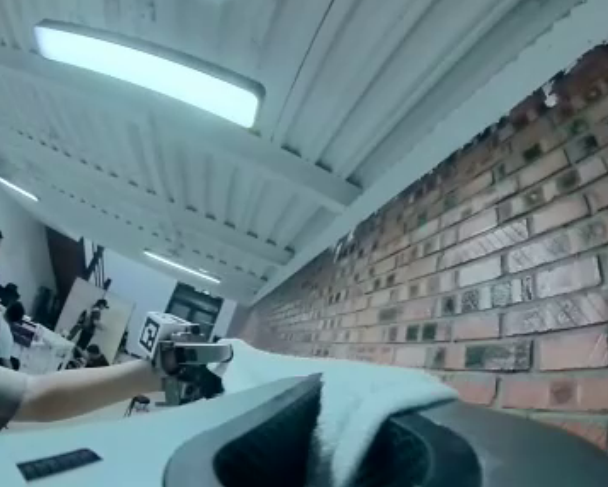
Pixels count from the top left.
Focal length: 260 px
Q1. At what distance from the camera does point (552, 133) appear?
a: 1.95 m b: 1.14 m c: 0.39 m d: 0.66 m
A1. c

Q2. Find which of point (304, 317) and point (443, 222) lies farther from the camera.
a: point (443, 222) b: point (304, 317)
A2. b

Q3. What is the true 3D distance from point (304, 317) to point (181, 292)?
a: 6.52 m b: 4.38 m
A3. b

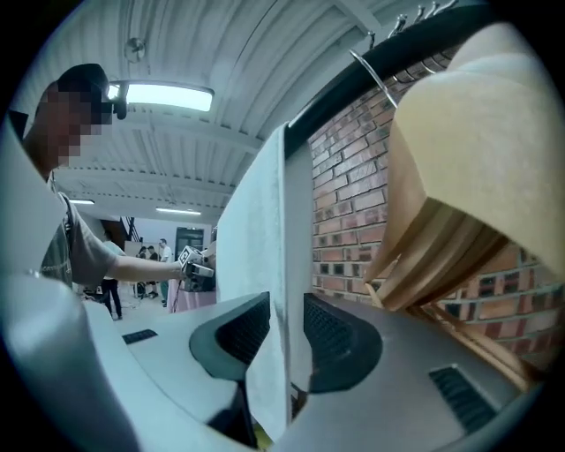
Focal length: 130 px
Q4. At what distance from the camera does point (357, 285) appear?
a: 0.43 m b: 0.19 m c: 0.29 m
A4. a

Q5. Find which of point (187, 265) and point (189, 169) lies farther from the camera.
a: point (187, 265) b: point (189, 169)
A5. b

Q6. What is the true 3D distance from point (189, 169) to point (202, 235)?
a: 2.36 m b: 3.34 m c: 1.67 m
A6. b

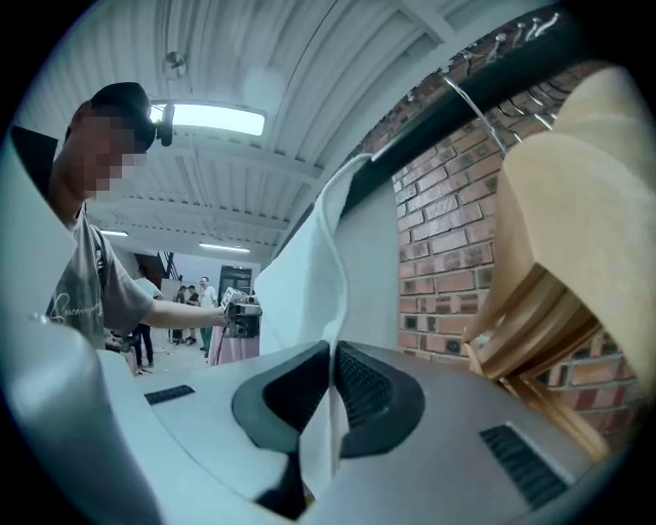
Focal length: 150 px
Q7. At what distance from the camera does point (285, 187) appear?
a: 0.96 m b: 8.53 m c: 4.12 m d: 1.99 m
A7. d

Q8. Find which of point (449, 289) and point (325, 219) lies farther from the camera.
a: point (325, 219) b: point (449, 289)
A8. b

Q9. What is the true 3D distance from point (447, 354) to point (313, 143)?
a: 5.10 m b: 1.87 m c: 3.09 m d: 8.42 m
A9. b

